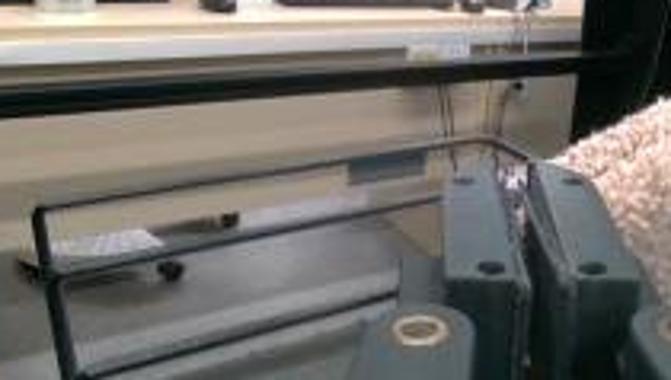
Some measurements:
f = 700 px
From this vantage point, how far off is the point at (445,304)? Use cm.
8.0 centimeters
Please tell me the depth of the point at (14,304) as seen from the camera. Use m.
1.803 meters
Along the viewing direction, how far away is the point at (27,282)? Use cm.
189.4 centimeters
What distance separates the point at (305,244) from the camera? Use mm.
2099 millimeters
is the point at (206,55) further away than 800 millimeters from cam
yes
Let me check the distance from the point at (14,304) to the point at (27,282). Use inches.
4.0 inches
